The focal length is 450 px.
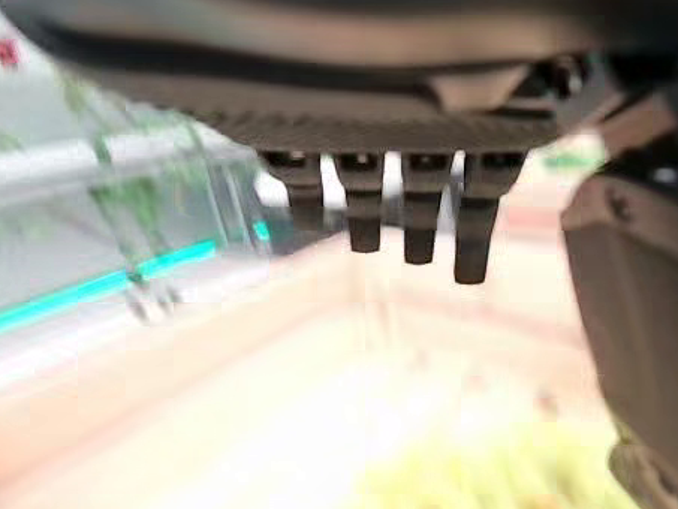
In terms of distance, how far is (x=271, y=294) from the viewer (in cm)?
40.0

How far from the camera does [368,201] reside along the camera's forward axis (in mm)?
126

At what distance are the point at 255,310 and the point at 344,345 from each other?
106 millimetres

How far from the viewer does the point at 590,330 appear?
0.090m

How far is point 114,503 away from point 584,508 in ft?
1.025

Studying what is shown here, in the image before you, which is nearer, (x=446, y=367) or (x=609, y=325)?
(x=609, y=325)

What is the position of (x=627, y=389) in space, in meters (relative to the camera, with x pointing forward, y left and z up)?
(0.083, -0.057, -0.027)

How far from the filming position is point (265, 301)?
39.7 cm

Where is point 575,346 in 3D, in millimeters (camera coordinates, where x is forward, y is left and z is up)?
(326, -181, -70)

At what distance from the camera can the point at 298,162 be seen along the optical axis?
110mm

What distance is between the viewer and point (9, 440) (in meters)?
0.286

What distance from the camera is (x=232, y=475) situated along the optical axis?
1.181 feet

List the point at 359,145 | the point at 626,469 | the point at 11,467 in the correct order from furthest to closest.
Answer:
the point at 11,467, the point at 626,469, the point at 359,145

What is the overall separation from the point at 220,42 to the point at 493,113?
36 millimetres

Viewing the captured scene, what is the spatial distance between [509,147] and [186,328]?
0.324m

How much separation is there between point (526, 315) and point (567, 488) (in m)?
0.141

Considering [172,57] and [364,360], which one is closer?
[172,57]

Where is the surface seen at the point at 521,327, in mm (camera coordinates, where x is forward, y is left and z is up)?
(356, -150, -59)

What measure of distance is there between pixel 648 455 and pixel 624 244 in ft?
0.157

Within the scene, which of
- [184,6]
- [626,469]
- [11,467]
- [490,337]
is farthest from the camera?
[490,337]

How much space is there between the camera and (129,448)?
0.331 metres

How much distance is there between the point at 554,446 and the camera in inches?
10.63

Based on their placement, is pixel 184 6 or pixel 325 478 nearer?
pixel 184 6
